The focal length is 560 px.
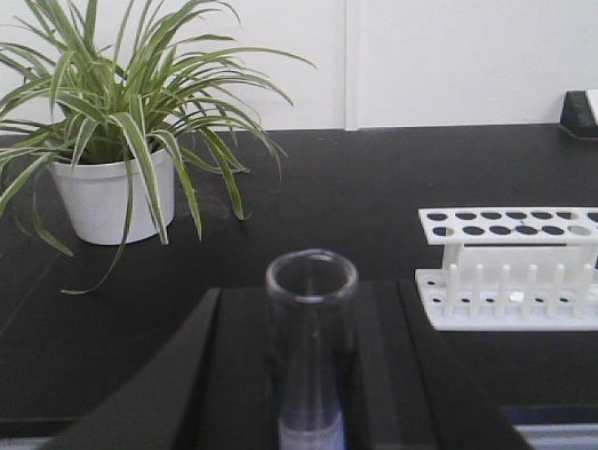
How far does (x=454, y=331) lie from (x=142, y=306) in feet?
1.145

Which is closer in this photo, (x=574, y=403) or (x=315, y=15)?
(x=574, y=403)

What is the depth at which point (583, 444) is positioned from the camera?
1.905 feet

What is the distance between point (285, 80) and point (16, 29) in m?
0.513

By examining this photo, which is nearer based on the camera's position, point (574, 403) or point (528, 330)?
point (574, 403)

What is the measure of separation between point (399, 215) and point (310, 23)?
447mm

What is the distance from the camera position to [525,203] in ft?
2.746

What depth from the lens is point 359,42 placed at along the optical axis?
106.3 centimetres

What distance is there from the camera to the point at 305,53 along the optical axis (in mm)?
1071

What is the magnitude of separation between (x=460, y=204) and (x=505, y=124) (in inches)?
15.13

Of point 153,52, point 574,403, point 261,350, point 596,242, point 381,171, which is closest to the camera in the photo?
point 261,350

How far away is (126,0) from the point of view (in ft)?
3.353

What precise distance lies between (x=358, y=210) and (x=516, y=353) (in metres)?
0.330

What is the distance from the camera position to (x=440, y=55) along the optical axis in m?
1.077

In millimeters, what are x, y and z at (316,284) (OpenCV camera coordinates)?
(3, 11, 102)

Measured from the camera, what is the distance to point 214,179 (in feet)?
3.119

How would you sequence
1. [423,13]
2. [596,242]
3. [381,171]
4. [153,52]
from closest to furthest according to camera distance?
[596,242], [153,52], [381,171], [423,13]

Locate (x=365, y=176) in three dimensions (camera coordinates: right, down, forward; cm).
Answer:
(11.2, -8.0, 94.2)

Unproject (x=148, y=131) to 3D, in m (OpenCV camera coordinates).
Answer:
(-0.186, -0.116, 0.693)

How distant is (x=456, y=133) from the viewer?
3.619 ft

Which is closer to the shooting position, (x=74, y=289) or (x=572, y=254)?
(x=572, y=254)

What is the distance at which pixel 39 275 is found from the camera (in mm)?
720

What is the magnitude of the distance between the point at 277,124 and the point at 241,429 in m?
1.094
